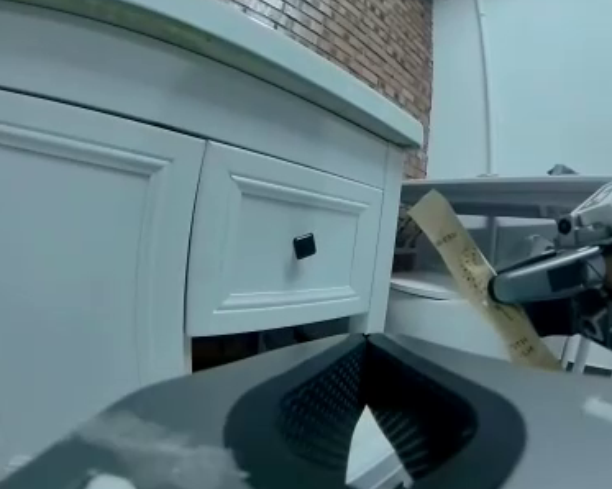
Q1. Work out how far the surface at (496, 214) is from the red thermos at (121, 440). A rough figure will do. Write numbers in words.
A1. No red thermos in view.

Q2. Can you see a packet?
A2. Yes.

Q3. How far away from the viewer does the surface at (133, 82) sit? A rough figure will do. Write numbers in words.
A3. Two hundred two millimetres.

Q4. Find the depth of the surface at (411, 9). A rough figure will do. Write numbers in words.
A4. Nine hundred sixty-four millimetres.

